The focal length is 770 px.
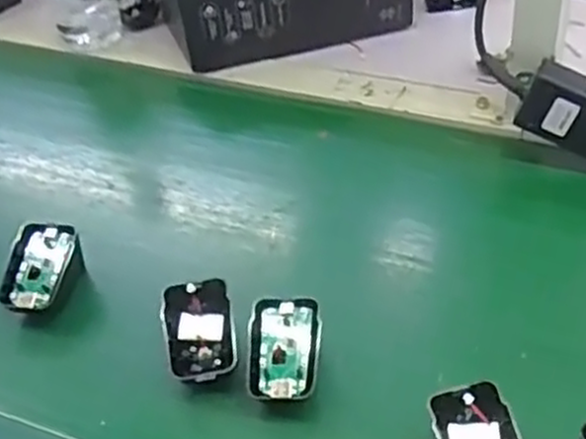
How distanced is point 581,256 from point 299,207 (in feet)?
0.918

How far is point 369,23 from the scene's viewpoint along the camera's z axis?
2.714 feet

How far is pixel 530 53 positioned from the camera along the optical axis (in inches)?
25.13

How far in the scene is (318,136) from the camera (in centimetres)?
72.0

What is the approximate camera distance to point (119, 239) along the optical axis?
0.630 meters

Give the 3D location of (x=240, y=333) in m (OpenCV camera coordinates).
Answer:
(-0.033, 0.076, 0.502)

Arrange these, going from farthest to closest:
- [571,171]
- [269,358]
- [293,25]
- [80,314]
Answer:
[293,25]
[571,171]
[80,314]
[269,358]

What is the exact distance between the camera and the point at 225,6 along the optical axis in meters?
0.786

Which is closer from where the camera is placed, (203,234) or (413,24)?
(203,234)

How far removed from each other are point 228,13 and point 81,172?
0.704 feet

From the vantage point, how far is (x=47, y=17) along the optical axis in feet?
3.000

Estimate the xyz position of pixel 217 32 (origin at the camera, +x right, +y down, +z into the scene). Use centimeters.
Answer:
(-6.8, -17.7, 78.7)

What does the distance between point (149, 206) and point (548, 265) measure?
370 millimetres

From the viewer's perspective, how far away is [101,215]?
654mm

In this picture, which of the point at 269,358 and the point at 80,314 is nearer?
the point at 269,358

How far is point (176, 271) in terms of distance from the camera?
1.958 feet

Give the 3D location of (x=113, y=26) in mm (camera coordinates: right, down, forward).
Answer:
(-189, -204, 895)

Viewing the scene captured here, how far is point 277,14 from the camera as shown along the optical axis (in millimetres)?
800

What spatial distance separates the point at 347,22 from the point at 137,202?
1.002 ft

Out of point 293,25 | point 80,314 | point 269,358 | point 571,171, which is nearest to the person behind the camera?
point 269,358

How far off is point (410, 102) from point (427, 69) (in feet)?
0.196

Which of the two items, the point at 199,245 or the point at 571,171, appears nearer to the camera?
the point at 199,245

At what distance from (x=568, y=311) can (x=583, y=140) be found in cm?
19.7
